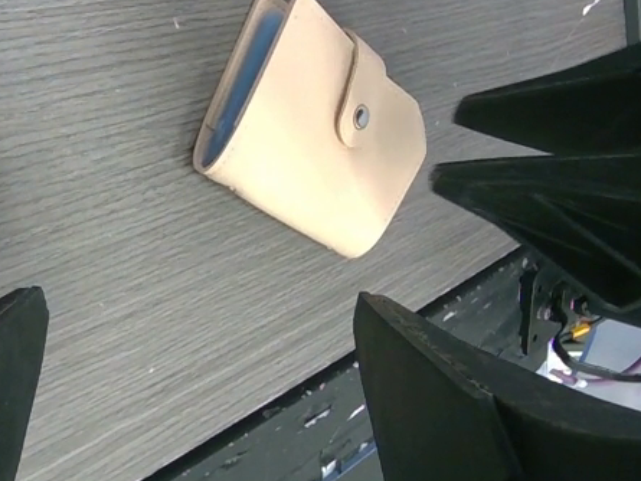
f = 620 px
**Question:** Is it the spot at pixel (597,54) or the spot at pixel (406,210) that's farther from the camera?
[1] the spot at pixel (406,210)
[2] the spot at pixel (597,54)
**Answer:** [2]

**Question:** Which of these is closer to the viewer: the spot at pixel (584,477) or the spot at pixel (185,275)?
[1] the spot at pixel (584,477)
[2] the spot at pixel (185,275)
**Answer:** [1]

**Question:** am i right that the spot at pixel (200,205) is further from camera than the spot at pixel (66,277)
[1] Yes
[2] No
**Answer:** [1]

**Question:** Check: the spot at pixel (431,249) nearer than 60 cm to camera?
[1] No
[2] Yes
**Answer:** [2]

**Question:** In three-dimensional space, how far apart are the spot at pixel (406,210) and the spot at pixel (200,205)?
[1] 14.1 cm
[2] 6.5 cm
**Answer:** [1]

